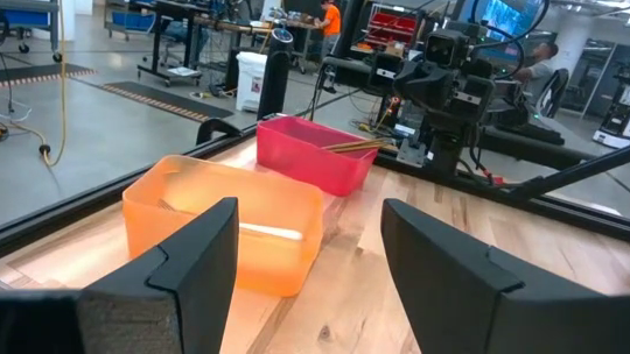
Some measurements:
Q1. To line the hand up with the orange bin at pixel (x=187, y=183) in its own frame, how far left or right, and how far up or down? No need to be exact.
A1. It's 117mm left and 136mm down.

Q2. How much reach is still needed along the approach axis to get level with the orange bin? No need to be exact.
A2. Estimated 307mm.

